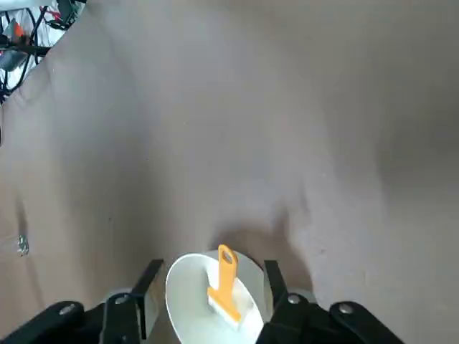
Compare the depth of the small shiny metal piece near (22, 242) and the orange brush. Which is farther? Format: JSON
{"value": "small shiny metal piece"}
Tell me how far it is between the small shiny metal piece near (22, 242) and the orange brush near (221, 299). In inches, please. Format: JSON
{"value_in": 26.2}
